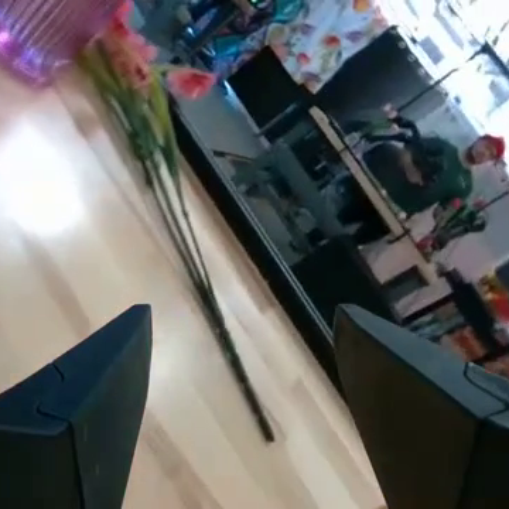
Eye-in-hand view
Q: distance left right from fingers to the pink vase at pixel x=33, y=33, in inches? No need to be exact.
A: left 5 inches
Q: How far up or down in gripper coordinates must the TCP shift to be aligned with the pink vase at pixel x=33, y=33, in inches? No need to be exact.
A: up 3 inches
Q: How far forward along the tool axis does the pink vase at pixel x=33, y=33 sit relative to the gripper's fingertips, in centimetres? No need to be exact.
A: 20 centimetres
